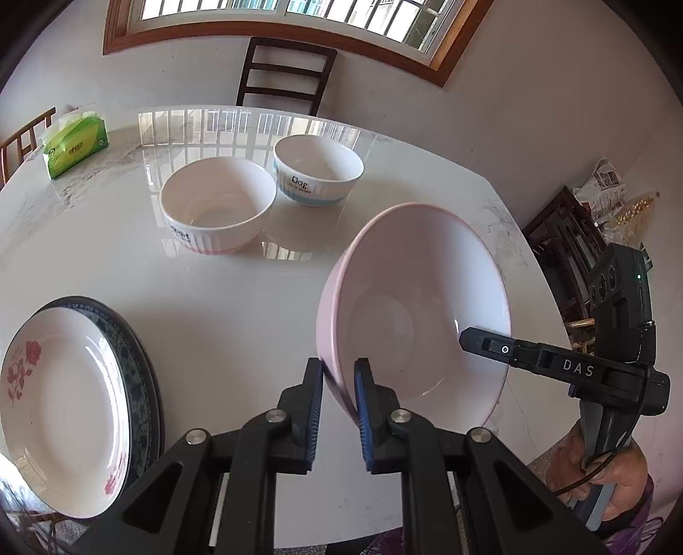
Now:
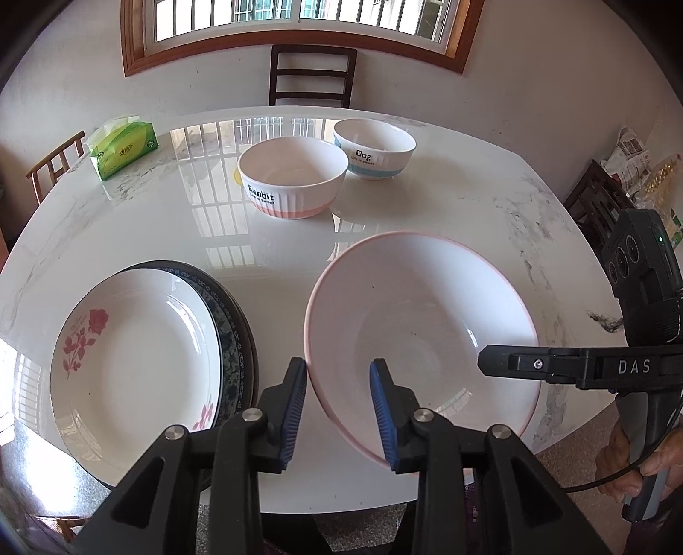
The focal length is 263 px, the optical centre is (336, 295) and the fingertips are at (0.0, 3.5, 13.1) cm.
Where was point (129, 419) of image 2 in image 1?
[65, 452]
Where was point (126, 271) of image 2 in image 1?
[53, 308]
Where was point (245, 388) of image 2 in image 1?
[153, 439]
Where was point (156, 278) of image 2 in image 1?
[76, 321]
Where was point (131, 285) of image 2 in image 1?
[57, 325]
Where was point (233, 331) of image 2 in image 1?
[142, 383]
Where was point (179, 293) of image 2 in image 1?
[96, 338]
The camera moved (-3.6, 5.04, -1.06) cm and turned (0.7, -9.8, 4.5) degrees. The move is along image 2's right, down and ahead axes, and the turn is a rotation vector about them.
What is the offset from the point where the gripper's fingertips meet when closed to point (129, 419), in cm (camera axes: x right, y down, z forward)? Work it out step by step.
Same point in image 1: (65, 452)
Lens distortion: too large to triangulate
Estimated depth ≈ 13.9 cm
Right of the camera ≈ -16.2 cm
Down from the camera ≈ 9.7 cm
Offset = (right, down, depth) - fingertips = (-16.2, 9.7, 13.9) - (0.0, 3.5, 13.1) = (-16.2, 6.2, 0.8) cm
Is that point where the fingertips would close? no
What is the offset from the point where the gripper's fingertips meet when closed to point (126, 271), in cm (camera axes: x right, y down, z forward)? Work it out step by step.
Same point in image 1: (53, 308)
Lens distortion: too large to triangulate
Estimated depth ≈ 16.9 cm
Right of the camera ≈ -17.9 cm
Down from the camera ≈ -2.0 cm
Offset = (right, down, depth) - fingertips = (-17.9, -2.0, 16.9) - (0.0, 3.5, 13.1) = (-17.9, -5.5, 3.8) cm
Is that point where the fingertips would close? no
